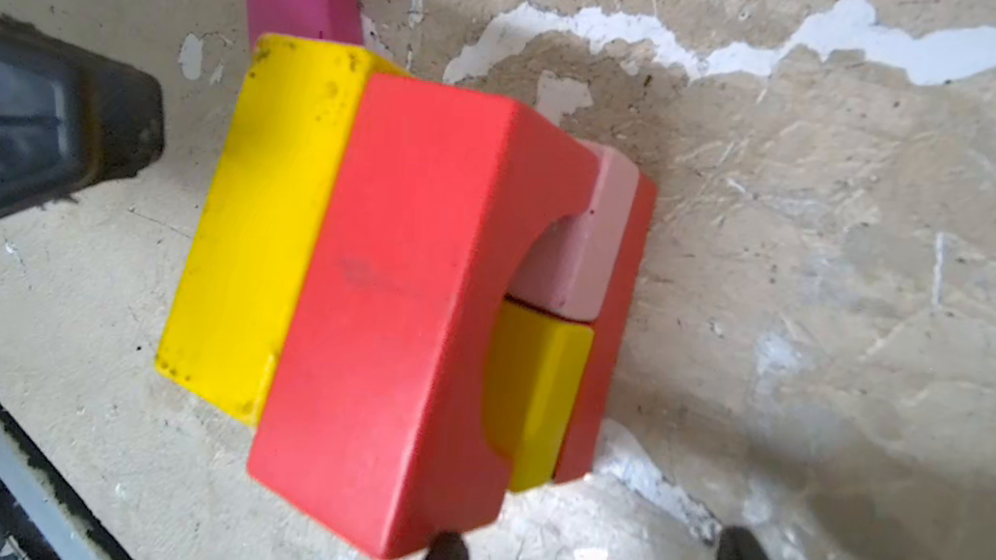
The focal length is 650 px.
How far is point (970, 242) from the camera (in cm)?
11.8
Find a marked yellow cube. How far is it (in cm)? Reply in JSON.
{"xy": [301, 90], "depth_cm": 10.7}
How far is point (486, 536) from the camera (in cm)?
14.2
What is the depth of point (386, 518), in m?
0.087
